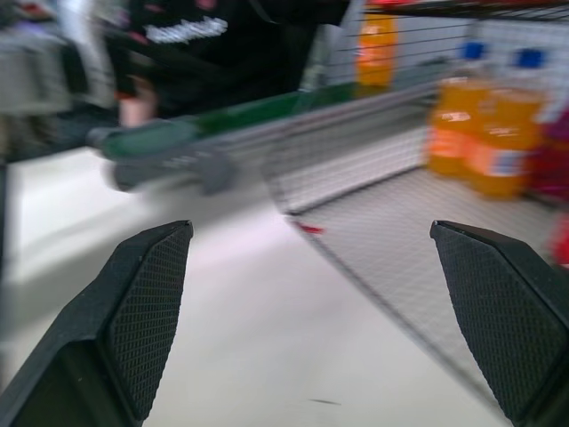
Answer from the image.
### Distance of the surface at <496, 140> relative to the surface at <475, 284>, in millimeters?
Somewhere around 368 millimeters.

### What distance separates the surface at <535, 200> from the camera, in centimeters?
The camera is 40.7 centimeters from the surface at <535, 200>.

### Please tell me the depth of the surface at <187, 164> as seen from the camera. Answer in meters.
Close to 0.405 meters.

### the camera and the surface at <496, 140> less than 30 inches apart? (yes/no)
yes

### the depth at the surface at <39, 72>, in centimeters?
Estimated at 27.8 centimeters.

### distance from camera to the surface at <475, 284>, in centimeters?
Around 8.0 centimeters.

